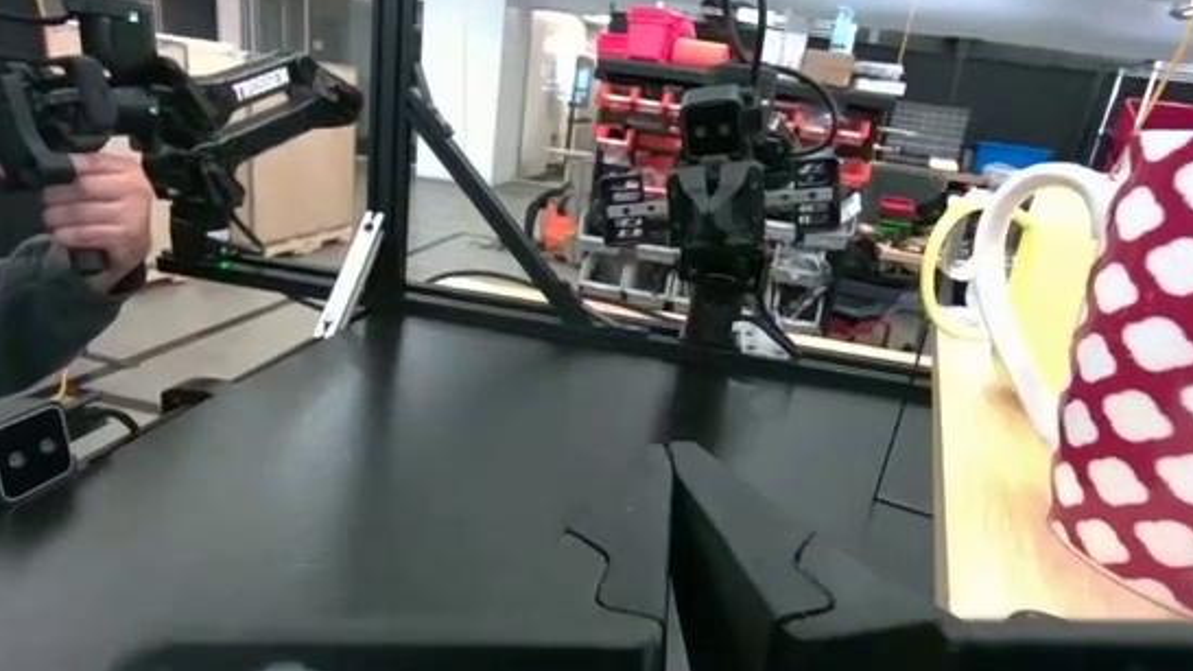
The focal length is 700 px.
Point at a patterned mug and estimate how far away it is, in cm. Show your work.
Pixel: (1163, 427)
Edges: (1134, 140), (1134, 589)
Span in pixels = 589 - 140 = 449 px
True span ≈ 10.7 cm
Distance from the camera = focal length · true span / span in pixels = 700 · 10.7 / 449 = 16.7 cm
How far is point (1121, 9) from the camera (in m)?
3.800
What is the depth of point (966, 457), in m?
0.236
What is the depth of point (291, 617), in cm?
33.4
